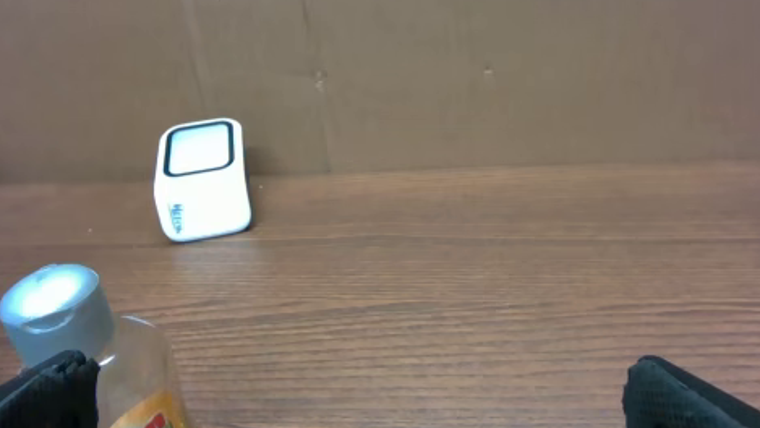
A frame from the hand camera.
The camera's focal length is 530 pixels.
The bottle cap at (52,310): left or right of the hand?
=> Left, as far as I can tell.
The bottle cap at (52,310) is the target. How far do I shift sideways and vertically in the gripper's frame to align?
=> Go 11.2 cm to the left and 4.3 cm down.
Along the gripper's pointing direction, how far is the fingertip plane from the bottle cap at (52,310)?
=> About 7.4 cm.
